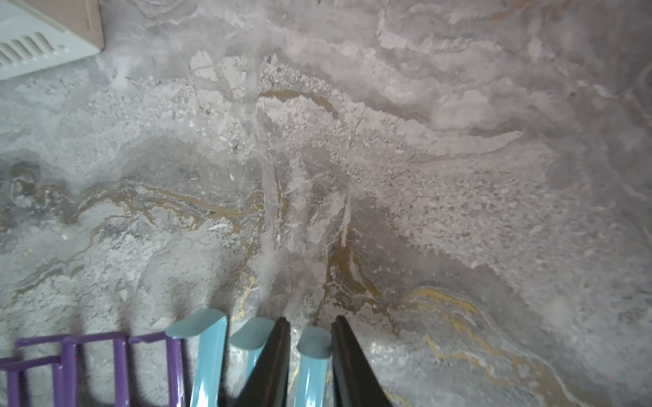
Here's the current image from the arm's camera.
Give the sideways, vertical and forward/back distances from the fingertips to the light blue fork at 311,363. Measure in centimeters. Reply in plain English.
To land the fingertips on the light blue fork at 311,363, translate the gripper 0.1 cm to the left, 2.9 cm down and 0.4 cm forward.
